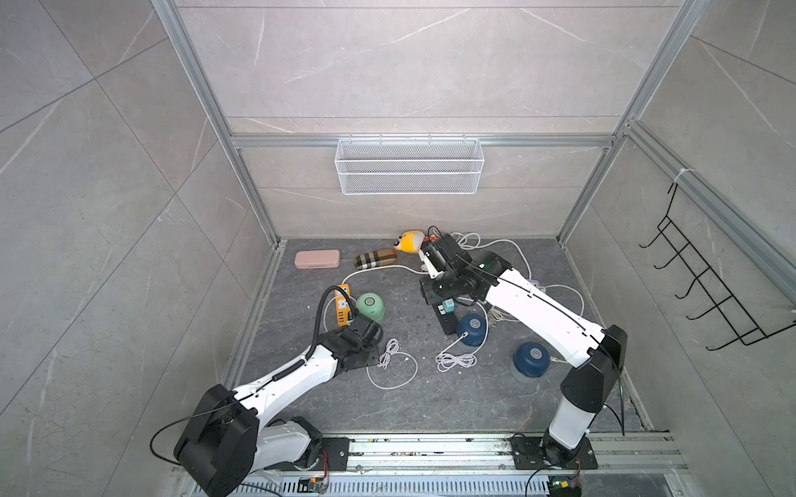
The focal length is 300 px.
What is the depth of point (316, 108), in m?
0.873
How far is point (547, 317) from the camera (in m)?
0.483
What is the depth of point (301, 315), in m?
1.004
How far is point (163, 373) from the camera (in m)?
0.714
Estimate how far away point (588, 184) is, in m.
1.062
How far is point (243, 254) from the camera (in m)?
1.036
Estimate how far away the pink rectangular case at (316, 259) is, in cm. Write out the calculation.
Physical span ~ 16.9 cm
Edges: (294, 259), (339, 259)
Span in pixels = 339 - 294 = 45 px
Depth = focal length * physical span / span in pixels = 300 * 16.9 / 45 = 112.7 cm
